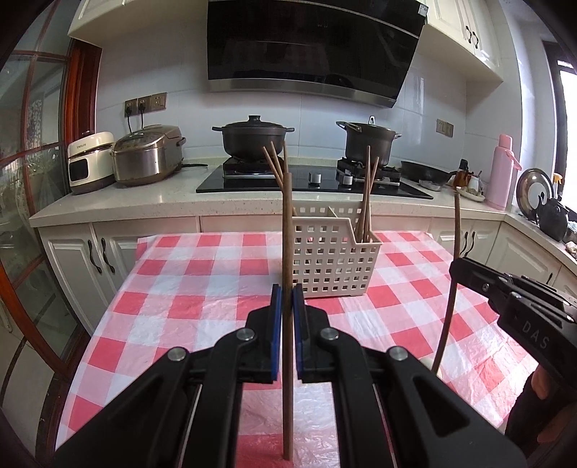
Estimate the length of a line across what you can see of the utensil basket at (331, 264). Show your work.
Physical span: about 15.9 cm
Edge pixels: (336, 202), (337, 295)
Span in pixels = sqrt((337 - 336)^2 + (295 - 202)^2) = 93 px
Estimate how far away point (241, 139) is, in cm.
67.0
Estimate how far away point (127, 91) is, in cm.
75.3
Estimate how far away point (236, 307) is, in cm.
33.6
